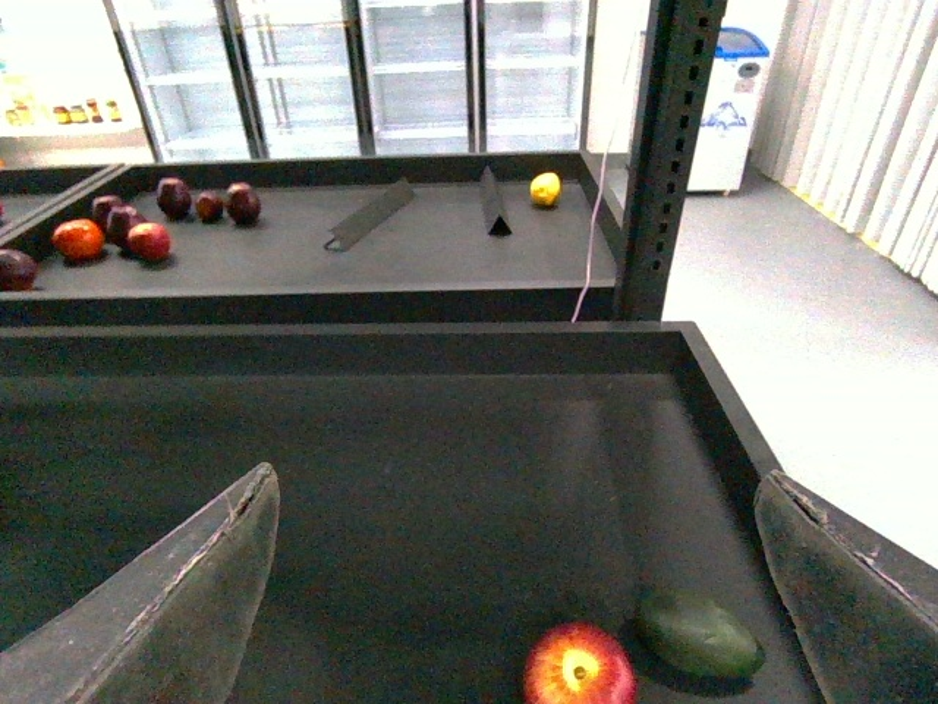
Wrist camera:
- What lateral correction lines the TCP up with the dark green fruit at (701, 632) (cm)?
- Should be 17.1 cm to the right.
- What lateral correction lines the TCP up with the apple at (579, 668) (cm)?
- Should be 6.9 cm to the right.
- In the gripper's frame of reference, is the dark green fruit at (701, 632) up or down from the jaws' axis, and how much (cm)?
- Move 33.8 cm down.
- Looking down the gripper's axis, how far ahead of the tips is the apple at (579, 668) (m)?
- Something like 0.168 m.
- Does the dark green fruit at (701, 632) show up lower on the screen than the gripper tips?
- Yes.
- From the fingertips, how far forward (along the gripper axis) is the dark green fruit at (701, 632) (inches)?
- 8.1 in along the approach axis.
